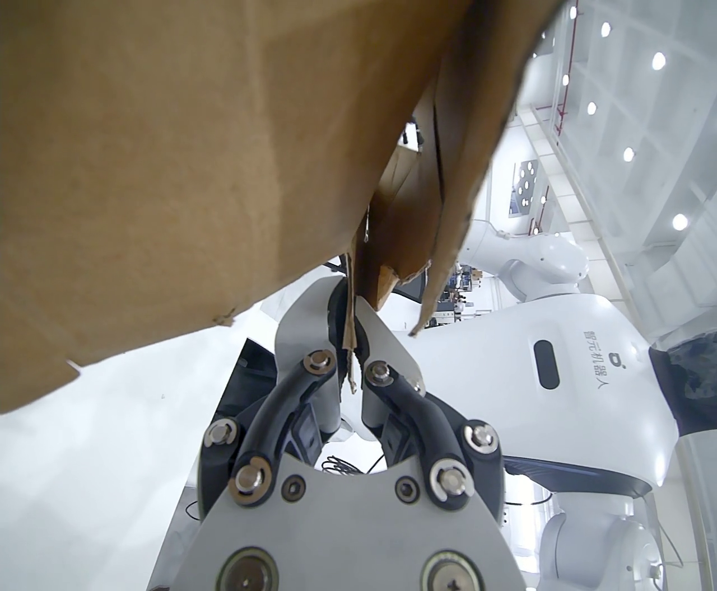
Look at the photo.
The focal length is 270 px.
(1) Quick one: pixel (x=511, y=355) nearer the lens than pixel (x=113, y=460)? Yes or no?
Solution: No.
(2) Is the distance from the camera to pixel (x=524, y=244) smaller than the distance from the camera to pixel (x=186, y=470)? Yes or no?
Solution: No.
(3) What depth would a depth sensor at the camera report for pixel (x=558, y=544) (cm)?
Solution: 31.7 centimetres.
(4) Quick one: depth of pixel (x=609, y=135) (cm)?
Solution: 413.9 centimetres.
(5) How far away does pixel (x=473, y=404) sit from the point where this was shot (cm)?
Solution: 38.5 centimetres.
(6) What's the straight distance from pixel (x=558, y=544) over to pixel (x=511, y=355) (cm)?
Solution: 25.5 centimetres.
